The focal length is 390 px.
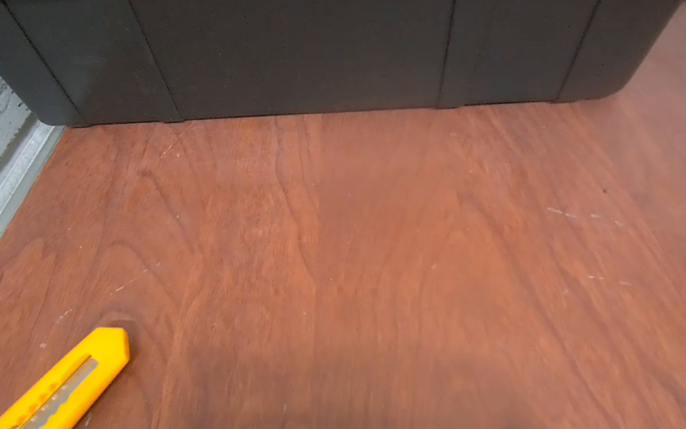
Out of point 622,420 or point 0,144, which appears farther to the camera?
point 0,144

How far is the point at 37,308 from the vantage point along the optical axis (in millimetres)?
202

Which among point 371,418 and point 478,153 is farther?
point 478,153

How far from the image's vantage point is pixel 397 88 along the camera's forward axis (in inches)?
9.98

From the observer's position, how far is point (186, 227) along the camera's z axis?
8.96 inches

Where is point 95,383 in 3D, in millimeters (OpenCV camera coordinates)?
(-110, 71, 162)

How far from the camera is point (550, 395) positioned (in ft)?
0.53

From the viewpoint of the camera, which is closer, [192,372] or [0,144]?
[192,372]

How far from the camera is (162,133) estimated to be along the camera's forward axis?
10.99 inches

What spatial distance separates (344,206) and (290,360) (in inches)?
3.50

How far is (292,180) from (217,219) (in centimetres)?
5.2

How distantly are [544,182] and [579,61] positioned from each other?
7.1 centimetres

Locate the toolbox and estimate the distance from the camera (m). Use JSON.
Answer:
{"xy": [280, 25], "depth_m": 0.216}

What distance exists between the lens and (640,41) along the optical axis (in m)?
0.23

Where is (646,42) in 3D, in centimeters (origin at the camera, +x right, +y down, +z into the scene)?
(16.7, -8.8, 23.0)

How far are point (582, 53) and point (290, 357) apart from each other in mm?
226

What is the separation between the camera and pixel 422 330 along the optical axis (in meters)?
0.18

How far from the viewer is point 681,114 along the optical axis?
0.844ft
